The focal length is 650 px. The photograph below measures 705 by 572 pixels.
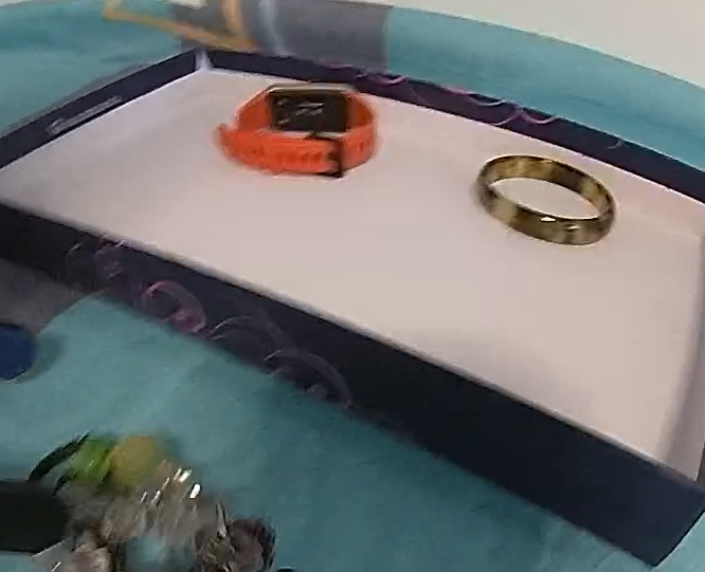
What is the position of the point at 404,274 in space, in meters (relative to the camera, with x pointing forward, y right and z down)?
(0.228, 0.018, -0.004)

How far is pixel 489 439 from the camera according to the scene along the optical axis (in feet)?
0.495

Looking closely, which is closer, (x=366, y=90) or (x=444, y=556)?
(x=444, y=556)

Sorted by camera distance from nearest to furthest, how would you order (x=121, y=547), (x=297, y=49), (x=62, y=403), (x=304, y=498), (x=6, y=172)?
(x=121, y=547) < (x=304, y=498) < (x=62, y=403) < (x=6, y=172) < (x=297, y=49)

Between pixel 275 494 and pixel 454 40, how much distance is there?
0.312 m

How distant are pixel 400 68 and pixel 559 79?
0.100 metres

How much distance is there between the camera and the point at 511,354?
7.80 inches

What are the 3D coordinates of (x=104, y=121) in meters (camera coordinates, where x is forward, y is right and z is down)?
(0.313, -0.122, -0.090)

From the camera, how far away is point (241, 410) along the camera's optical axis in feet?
0.575

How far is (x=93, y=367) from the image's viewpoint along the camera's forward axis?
0.614 ft

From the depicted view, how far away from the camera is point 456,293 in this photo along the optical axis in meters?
0.221

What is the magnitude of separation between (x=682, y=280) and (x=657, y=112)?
0.141 m

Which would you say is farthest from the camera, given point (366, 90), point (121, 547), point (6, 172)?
point (366, 90)

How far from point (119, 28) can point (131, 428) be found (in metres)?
0.415

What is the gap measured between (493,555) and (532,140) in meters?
0.207

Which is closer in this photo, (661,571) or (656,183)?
(661,571)

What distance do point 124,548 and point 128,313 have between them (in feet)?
0.323

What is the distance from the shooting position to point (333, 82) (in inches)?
13.13

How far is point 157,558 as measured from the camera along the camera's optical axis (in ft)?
0.406

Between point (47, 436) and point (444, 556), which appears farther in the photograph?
point (47, 436)

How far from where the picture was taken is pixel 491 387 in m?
0.143

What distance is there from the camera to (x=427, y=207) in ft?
0.872

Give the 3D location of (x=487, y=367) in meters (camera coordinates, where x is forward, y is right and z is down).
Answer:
(0.193, 0.041, 0.023)
